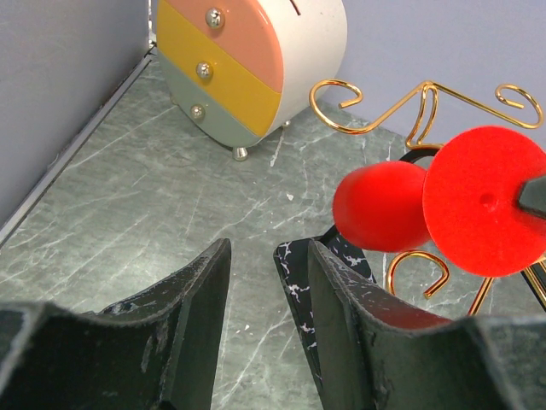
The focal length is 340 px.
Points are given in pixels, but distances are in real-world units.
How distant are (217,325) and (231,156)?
0.462 metres

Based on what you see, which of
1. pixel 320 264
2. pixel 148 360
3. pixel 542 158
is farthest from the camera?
pixel 542 158

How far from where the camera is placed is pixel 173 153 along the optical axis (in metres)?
0.532

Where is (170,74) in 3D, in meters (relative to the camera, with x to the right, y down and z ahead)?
(-0.159, -0.206, 0.516)

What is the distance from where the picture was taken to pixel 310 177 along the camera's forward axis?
59.2 cm

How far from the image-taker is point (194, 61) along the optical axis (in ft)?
1.524

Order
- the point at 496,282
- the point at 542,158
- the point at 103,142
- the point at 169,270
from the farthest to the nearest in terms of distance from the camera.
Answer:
the point at 496,282 → the point at 103,142 → the point at 169,270 → the point at 542,158

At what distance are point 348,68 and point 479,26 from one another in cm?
21.9

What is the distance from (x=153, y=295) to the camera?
0.083m

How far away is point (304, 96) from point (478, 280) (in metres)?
0.442

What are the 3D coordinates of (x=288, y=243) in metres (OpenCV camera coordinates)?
(0.024, 0.052, 0.488)

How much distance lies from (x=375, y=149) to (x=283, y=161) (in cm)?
21.6

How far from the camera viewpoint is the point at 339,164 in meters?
0.629

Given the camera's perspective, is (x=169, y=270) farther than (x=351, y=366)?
Yes

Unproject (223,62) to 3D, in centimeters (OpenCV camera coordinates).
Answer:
(-6.4, -18.8, 43.3)

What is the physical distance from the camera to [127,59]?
23.85 inches

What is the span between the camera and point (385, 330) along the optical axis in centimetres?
6.0

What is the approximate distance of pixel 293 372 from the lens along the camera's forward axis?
417 millimetres

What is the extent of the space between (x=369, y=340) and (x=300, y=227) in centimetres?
46.6

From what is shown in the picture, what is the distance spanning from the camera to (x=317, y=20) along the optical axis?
424 millimetres

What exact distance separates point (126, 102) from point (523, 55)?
662mm

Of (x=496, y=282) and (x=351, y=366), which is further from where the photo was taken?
(x=496, y=282)

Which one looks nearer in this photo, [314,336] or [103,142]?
[314,336]
